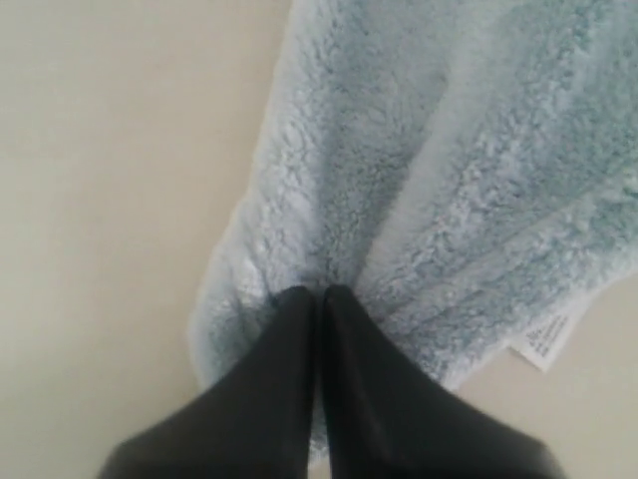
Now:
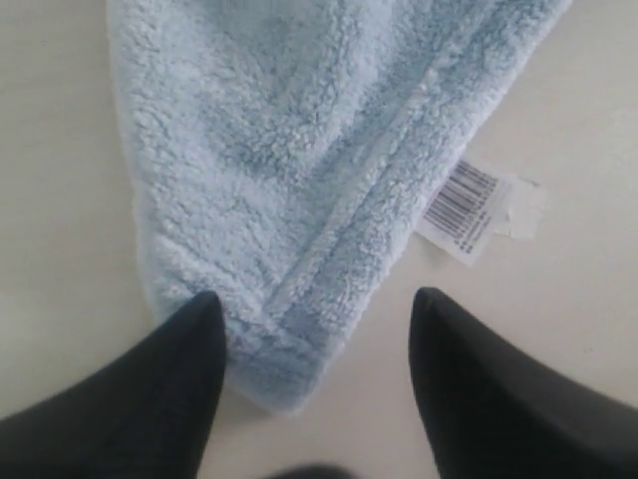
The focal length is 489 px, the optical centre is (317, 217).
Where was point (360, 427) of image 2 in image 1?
out of view
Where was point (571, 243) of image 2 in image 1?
out of view
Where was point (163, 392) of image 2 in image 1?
on the gripper
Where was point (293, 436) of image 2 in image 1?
out of view
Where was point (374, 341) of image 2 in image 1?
out of view
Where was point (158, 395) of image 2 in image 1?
on the gripper
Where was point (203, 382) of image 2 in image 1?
on the gripper
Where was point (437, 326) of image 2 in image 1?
on the gripper
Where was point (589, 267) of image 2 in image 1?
out of view
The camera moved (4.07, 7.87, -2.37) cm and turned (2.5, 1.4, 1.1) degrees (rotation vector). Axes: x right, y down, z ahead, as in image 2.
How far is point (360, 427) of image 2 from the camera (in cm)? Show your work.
Same point in image 1: out of view, so can't triangulate
Depth by eye ≈ 13.8 cm
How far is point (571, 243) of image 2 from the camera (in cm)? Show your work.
Same point in image 1: out of view, so can't triangulate
Depth by eye ≈ 15.3 cm
